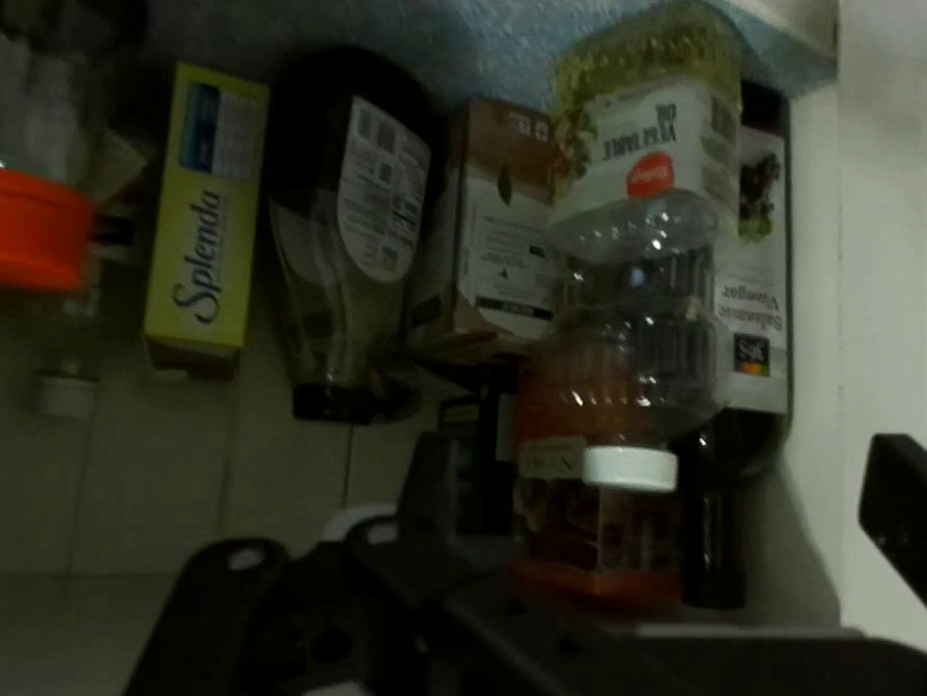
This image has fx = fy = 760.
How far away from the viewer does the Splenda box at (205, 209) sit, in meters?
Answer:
Approximately 0.394m.
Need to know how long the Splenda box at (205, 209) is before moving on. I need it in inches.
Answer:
Approximately 6.4in.
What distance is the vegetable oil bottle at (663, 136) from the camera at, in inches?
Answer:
Approximately 12.4in.
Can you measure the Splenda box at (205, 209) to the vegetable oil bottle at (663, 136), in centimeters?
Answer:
Approximately 23.5cm.
